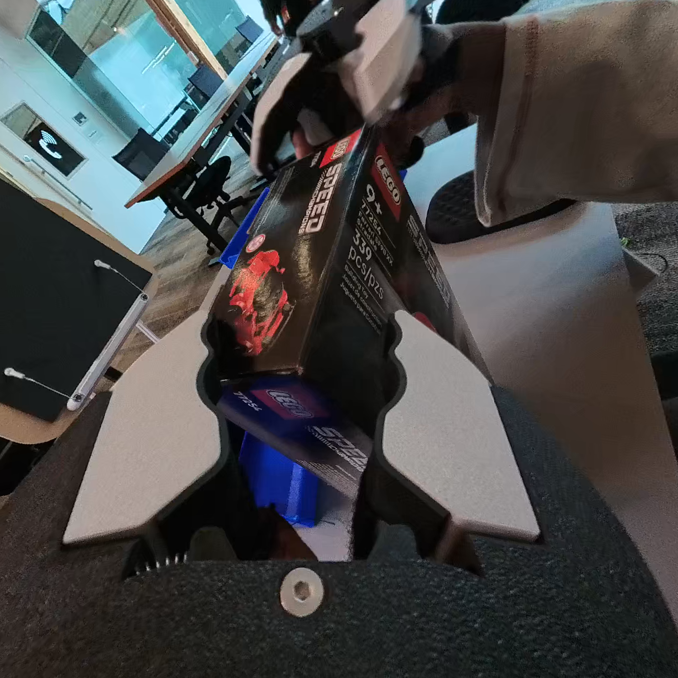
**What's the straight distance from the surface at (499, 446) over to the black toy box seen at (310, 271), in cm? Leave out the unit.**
7.4

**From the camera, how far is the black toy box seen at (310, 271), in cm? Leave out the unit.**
12.0

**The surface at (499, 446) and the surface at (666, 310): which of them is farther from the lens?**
surface at (666, 310)

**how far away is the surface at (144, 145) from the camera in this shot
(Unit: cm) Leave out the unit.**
281.4

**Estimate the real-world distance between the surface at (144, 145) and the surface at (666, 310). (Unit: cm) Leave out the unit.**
336.3

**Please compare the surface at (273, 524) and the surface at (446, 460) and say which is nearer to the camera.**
surface at (446, 460)

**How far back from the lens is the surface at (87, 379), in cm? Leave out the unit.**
49.3

